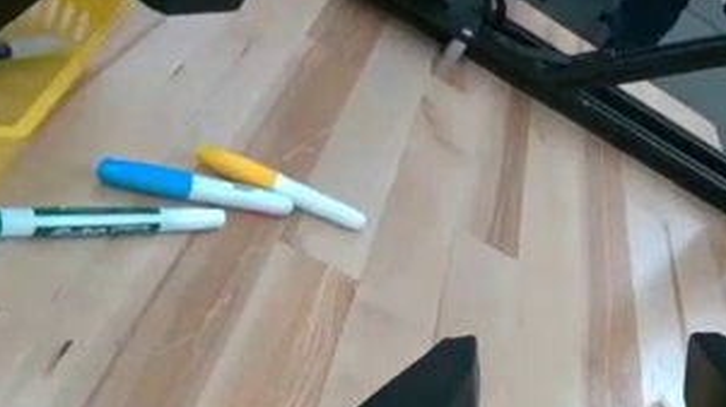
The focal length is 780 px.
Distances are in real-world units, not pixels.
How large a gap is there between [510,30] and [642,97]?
0.565 ft

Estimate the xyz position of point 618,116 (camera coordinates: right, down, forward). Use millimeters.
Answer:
(217, -75, 643)

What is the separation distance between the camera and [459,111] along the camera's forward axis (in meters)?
0.56

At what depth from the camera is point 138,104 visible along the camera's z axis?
417mm

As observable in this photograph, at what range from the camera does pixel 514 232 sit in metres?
0.48

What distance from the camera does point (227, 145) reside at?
0.42 meters

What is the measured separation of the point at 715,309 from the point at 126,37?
41.7cm

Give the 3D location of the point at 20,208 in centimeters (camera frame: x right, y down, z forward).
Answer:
(-12.8, 0.2, 33.0)

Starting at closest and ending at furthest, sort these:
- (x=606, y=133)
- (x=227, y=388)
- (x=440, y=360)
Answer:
(x=440, y=360) < (x=227, y=388) < (x=606, y=133)

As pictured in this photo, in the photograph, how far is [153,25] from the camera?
1.541 feet

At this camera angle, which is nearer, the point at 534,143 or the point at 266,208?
the point at 266,208

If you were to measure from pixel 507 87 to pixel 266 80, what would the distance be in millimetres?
223

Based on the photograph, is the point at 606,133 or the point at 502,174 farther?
the point at 606,133

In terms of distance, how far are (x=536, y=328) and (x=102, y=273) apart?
0.22m

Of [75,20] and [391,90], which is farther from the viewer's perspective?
[391,90]

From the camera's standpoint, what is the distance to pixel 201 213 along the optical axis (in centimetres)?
37.2

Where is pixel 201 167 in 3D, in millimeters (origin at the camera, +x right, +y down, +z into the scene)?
(-76, -17, 403)

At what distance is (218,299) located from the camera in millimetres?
348

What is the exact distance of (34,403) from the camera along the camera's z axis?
0.28m

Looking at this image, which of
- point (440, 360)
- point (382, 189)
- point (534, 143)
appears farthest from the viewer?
point (534, 143)

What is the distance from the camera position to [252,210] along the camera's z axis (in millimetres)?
396

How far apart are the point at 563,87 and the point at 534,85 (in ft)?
0.08

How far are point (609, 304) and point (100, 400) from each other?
0.30 m
